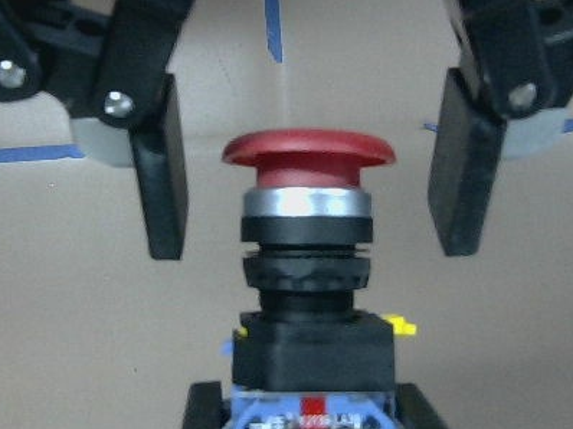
(1) The surface at x=393, y=123 or the surface at x=246, y=383, which one's closer?
Solution: the surface at x=246, y=383
(2) How far does the camera sit from the surface at x=475, y=130?
Solution: Approximately 5.0 in.
(3) camera-to-surface at x=35, y=222 minus camera-to-surface at x=78, y=64?
Solution: Roughly 13.2 in farther from the camera.
(4) Could you estimate how far the surface at x=81, y=87 is from the camera?
Solution: Maybe 4.8 in.
(5) How far does the camera sit from the surface at x=534, y=15?
Solution: The surface at x=534, y=15 sits about 4.6 in away.
(6) If you stretched a string from the surface at x=393, y=123 straight to the surface at x=78, y=64, how long would it be?
Solution: Somewhere around 14.3 in.
